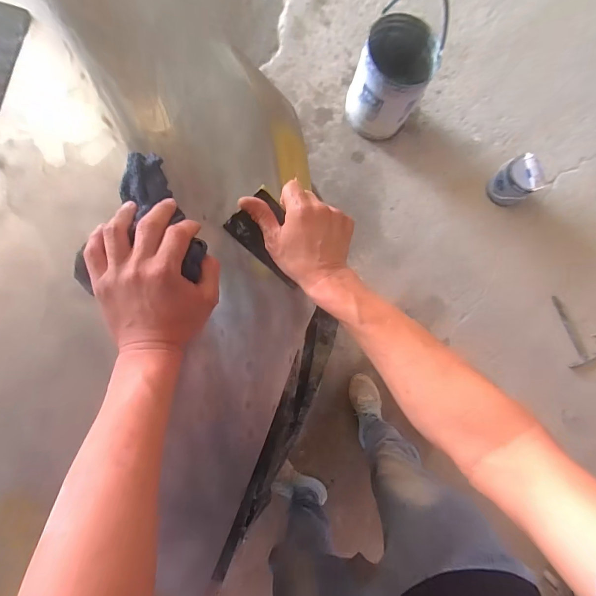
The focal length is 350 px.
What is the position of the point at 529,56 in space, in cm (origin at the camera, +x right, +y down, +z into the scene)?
(118.8, -123.8, 176.1)

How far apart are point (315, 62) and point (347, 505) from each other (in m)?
1.91

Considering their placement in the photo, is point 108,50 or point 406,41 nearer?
point 108,50

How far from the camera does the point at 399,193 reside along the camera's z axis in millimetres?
1579

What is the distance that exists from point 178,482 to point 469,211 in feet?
5.27

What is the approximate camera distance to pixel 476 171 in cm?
162.6

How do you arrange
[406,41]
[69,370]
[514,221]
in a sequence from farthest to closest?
1. [514,221]
2. [406,41]
3. [69,370]

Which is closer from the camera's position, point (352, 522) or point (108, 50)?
point (108, 50)

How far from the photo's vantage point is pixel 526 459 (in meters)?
0.28

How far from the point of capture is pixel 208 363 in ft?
1.31

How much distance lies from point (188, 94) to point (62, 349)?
323 mm

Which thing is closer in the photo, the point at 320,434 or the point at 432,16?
the point at 320,434

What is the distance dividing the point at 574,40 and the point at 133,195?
2.47 metres

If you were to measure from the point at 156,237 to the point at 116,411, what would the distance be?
15.8cm

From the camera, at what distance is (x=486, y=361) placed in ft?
4.99

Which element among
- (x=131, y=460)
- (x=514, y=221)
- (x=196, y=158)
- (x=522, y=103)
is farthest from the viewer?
(x=522, y=103)

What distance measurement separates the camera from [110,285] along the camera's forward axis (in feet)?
1.07

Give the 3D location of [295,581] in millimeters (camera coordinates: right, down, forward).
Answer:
(-5, 557, 684)

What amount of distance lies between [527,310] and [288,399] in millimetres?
1298

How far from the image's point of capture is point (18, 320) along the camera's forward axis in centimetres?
35.5

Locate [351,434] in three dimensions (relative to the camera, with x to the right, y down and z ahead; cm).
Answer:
(21.8, 54.9, 139.4)

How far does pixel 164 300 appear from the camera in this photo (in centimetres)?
33.1

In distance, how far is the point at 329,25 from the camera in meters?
1.65
